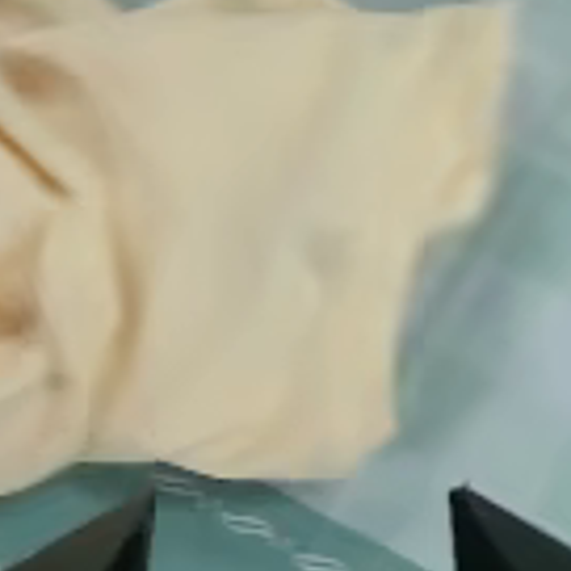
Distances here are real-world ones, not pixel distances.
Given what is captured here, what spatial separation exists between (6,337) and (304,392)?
11.7 centimetres

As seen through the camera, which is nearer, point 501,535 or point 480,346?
point 501,535

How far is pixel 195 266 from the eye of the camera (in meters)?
0.370

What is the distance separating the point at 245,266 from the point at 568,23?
15.2 cm

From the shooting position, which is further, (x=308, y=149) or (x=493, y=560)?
(x=308, y=149)

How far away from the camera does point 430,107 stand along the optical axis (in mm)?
374

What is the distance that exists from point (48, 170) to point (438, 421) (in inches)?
7.06

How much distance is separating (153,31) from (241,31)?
0.112 ft

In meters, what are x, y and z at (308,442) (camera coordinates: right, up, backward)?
(0.009, -0.062, -0.376)

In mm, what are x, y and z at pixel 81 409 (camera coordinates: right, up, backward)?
(-77, -47, -365)

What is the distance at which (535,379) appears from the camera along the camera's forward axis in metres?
0.367

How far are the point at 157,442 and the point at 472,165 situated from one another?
16.2cm

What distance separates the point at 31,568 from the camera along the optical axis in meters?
0.149

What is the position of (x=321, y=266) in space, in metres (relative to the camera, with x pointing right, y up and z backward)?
(0.014, 0.007, -0.374)

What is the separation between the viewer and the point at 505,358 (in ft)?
1.212

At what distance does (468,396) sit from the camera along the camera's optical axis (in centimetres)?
37.3

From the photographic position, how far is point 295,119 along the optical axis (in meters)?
0.375

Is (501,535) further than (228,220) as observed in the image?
No

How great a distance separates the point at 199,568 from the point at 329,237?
0.148m

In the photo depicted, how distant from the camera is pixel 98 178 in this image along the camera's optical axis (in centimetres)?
37.2

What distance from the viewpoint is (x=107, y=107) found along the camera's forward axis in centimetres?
37.3
